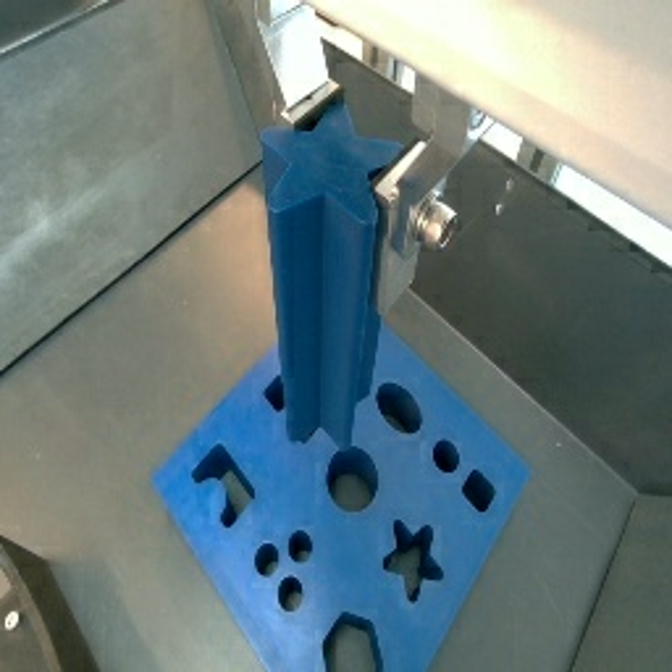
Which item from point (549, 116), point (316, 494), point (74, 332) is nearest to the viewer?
point (549, 116)

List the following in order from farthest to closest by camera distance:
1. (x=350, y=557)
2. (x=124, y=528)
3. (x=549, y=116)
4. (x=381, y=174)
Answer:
(x=124, y=528)
(x=350, y=557)
(x=381, y=174)
(x=549, y=116)

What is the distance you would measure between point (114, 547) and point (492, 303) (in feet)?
1.313

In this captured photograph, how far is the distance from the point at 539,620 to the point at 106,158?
559 mm

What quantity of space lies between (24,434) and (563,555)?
1.722ft

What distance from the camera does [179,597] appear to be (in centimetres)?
34.6

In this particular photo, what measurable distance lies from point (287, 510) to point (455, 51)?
299 millimetres

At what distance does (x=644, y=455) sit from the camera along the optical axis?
0.369 m

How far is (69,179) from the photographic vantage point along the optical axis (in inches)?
17.57

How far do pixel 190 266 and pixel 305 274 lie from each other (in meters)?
0.422

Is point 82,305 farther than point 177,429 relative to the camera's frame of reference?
Yes

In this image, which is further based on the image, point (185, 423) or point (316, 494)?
point (185, 423)

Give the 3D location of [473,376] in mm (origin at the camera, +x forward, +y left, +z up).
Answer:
(444, -158, -33)

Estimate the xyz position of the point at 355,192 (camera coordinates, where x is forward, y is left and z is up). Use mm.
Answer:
(108, -7, 28)

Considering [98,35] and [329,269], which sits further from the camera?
[98,35]

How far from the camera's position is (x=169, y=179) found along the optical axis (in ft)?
1.697

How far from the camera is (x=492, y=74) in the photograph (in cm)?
7.1

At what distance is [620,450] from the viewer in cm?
38.4

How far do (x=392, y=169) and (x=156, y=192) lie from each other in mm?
474

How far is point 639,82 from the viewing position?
0.193 feet

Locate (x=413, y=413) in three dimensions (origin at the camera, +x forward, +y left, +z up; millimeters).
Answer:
(387, -80, -55)

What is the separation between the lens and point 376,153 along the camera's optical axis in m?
0.117

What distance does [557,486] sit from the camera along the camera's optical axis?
39.2cm
